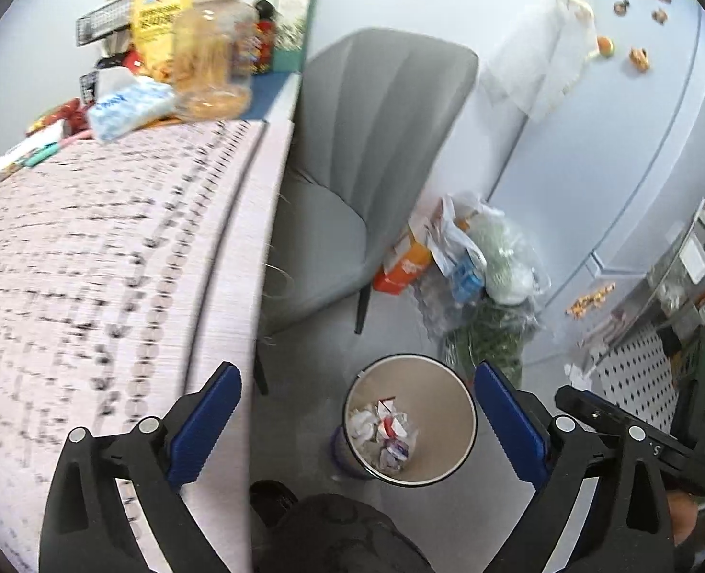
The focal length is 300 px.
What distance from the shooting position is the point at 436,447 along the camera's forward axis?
539 mm

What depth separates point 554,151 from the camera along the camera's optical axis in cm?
65.7

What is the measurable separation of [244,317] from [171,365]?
0.05 meters

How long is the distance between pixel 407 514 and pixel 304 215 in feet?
2.93

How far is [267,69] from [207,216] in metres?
0.58

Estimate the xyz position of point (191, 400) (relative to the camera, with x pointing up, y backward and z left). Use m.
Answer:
(-0.038, -0.081, 0.053)

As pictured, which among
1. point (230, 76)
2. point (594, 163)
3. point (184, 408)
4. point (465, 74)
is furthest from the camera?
point (594, 163)

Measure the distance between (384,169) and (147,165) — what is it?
0.46 metres

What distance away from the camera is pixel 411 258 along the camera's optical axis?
0.99 metres

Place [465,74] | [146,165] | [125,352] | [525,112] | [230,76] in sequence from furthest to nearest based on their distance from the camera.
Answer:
[525,112] → [465,74] → [230,76] → [146,165] → [125,352]

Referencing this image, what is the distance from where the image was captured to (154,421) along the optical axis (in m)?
0.07

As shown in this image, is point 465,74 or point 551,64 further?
point 551,64

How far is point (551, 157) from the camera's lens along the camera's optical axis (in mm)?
674

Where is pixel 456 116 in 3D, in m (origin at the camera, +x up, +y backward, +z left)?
(0.283, -0.409, -0.173)

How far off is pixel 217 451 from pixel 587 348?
165.7 cm

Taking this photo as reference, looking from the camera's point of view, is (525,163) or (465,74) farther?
(525,163)

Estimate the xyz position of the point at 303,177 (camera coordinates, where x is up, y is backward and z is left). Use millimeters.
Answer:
(306, -781, 137)

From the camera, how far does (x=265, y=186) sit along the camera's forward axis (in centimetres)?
25.0

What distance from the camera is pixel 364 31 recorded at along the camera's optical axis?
1.748 feet

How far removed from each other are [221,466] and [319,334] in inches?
34.93

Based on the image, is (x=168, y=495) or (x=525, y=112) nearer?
(x=168, y=495)

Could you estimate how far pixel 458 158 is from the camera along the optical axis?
0.91 m

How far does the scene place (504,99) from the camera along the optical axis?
0.72 meters
